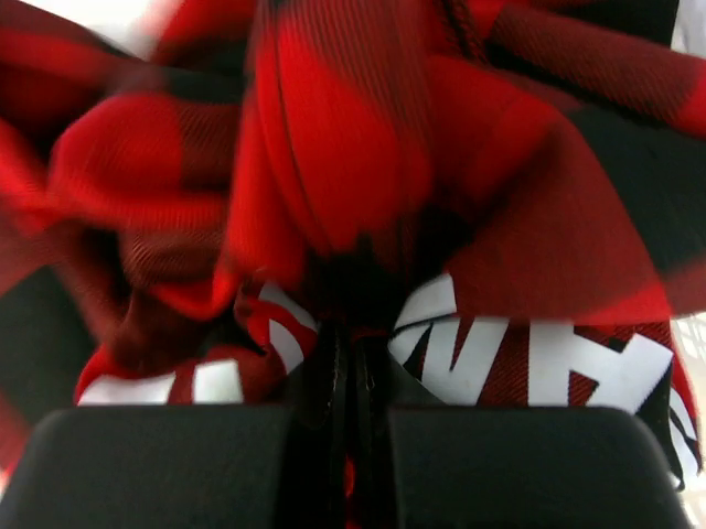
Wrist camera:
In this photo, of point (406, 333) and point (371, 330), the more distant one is point (371, 330).
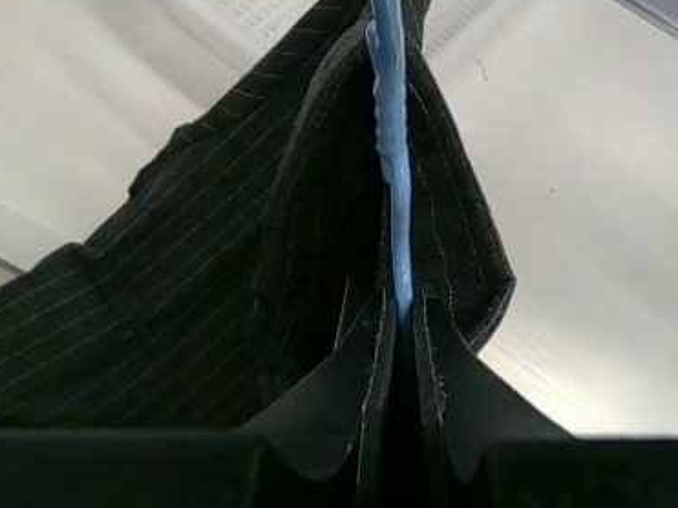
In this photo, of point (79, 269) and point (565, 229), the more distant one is point (565, 229).
